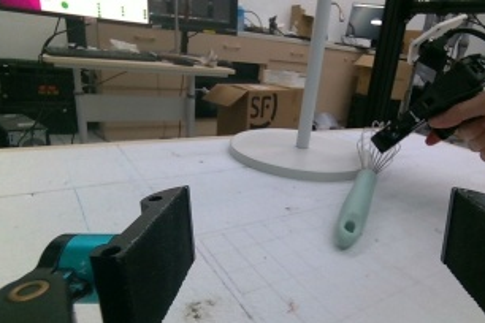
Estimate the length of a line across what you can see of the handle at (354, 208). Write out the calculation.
Actual span ~ 2.3 cm
Opposite edges: (343, 205), (367, 212)
Span in pixels = sqrt((367 - 343)**2 + (212 - 205)**2) = 25 px
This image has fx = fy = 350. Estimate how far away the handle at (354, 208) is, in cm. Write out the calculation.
Depth = focal length * actual span / span in pixels = 350 * 2.3 / 25 = 32.2 cm
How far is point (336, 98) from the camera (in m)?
3.42
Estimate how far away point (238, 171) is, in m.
0.42
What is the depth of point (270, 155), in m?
0.46
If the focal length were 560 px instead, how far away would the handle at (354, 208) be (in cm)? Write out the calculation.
Depth = focal length * actual span / span in pixels = 560 * 2.3 / 25 = 51.5 cm
